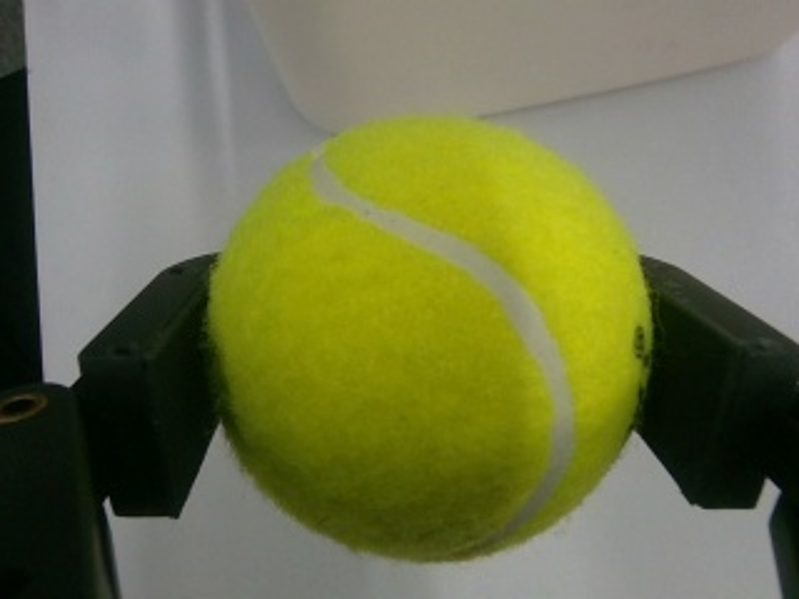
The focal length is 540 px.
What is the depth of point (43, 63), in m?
0.29
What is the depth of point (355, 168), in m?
0.08
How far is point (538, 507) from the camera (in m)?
0.07
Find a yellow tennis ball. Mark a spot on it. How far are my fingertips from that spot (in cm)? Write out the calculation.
Where the fingertips would meet: pixel (419, 330), depth ≈ 11.2 cm
Yellow tennis ball: pixel (430, 305), depth ≈ 6.8 cm
Forward = object depth - fingertip depth = 6.8 - 11.2 = -4.4 cm
Right of the fingertips ≈ -0.2 cm
Down from the fingertips ≈ -0.6 cm
Straight-line distance = √(forward² + right² + down²) = √((-4.4)² + (-0.2)² + (-0.6)²) = 4.4 cm
